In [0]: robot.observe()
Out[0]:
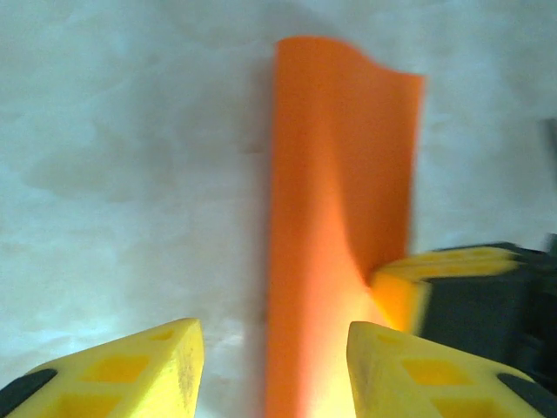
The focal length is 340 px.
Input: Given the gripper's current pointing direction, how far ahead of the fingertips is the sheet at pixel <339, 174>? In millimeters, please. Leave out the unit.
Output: 83
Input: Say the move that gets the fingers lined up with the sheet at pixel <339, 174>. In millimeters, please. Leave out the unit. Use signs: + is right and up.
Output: +30, +17
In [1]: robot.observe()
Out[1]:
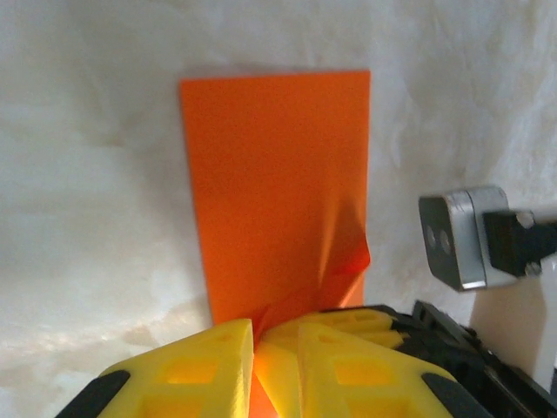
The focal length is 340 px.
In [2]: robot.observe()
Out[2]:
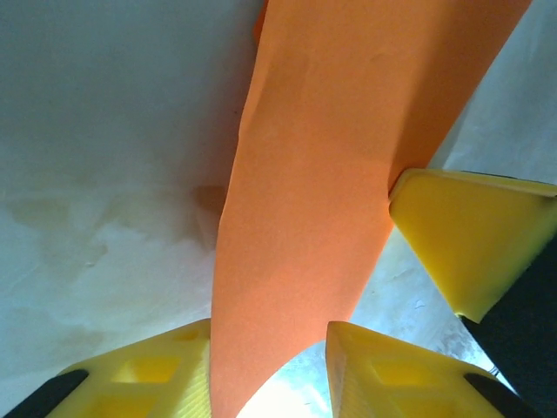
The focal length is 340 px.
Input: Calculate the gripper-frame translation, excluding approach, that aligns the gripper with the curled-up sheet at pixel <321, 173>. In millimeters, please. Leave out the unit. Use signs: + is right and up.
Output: +14, +36
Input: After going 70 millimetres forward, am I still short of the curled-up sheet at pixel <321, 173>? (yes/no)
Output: no
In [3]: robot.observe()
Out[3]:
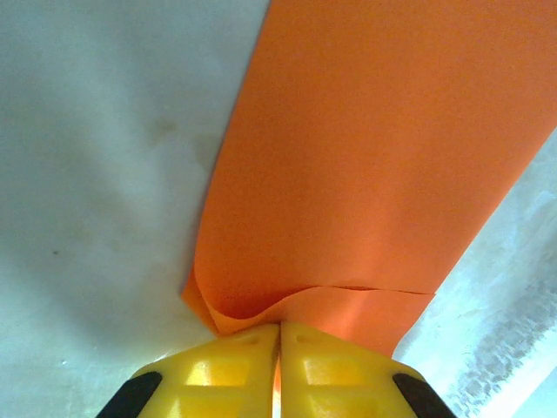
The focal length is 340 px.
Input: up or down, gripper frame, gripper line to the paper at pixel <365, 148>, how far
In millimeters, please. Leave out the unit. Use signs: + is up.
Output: +51
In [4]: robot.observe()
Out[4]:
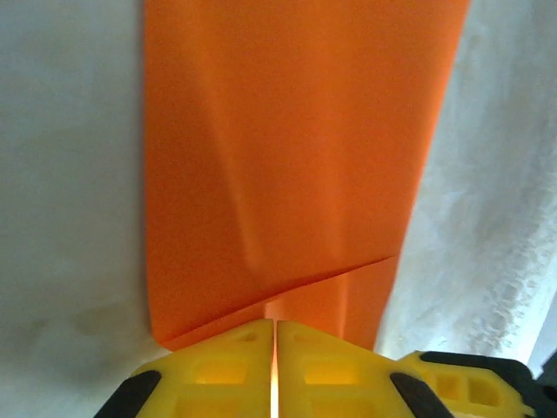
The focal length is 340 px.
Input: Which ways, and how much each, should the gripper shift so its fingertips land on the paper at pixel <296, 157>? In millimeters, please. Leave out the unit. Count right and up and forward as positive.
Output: +5, +47, +12
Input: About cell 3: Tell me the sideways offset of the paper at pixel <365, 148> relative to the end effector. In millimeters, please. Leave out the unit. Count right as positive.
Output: +20
